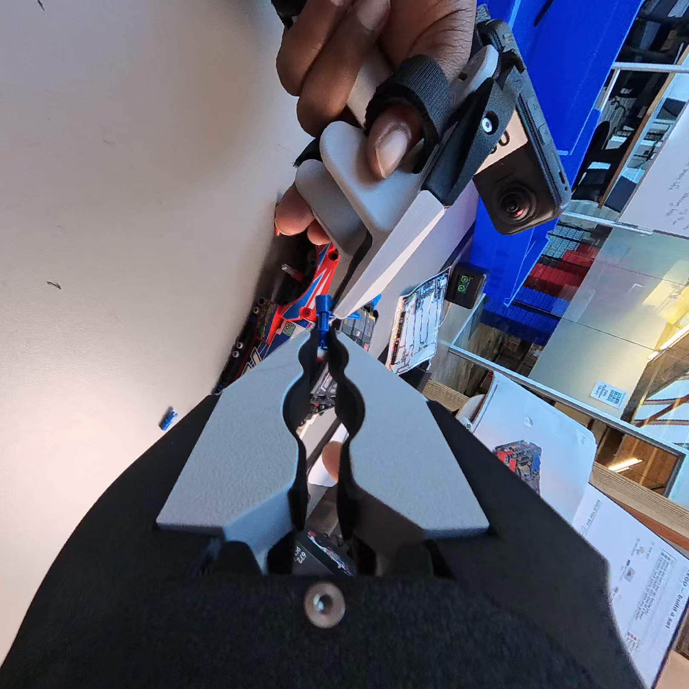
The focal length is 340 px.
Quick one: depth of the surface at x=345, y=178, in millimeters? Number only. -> 146
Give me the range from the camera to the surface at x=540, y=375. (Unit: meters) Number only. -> 4.155
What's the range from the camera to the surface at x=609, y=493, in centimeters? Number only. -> 219.3
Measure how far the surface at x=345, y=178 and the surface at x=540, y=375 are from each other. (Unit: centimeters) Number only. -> 463.7
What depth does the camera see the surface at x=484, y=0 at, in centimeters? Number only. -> 32.6
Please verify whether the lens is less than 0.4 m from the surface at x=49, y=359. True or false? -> true
